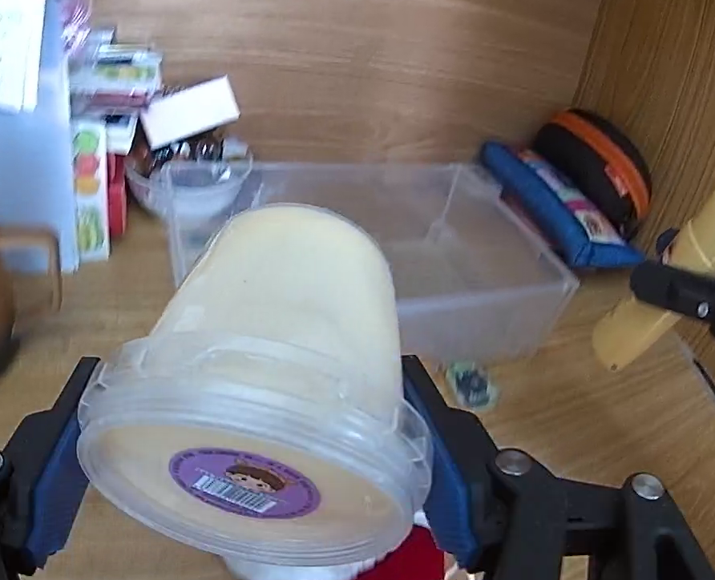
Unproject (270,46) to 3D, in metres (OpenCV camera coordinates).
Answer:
(-0.069, -0.212, 0.388)

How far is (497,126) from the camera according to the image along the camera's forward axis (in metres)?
0.54

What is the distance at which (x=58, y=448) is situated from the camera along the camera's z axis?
0.237 ft

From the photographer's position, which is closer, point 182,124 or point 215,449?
point 215,449

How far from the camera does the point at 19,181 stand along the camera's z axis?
0.851 ft

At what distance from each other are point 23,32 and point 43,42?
3.7 cm

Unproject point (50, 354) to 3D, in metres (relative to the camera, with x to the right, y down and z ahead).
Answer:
(-0.182, 0.044, 0.255)

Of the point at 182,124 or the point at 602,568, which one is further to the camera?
the point at 182,124

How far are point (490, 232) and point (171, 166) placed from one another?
25.2 cm

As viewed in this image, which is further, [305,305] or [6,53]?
[6,53]

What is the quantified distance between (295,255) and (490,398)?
247mm

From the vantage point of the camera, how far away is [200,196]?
1.123ft

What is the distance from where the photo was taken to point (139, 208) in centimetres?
38.6

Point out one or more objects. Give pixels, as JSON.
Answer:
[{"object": "clear lidded tub", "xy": [260, 361]}]

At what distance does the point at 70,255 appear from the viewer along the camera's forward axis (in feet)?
1.01

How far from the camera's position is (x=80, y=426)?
8.1 cm

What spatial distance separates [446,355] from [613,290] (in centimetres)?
27.7

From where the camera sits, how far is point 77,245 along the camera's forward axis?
310 millimetres
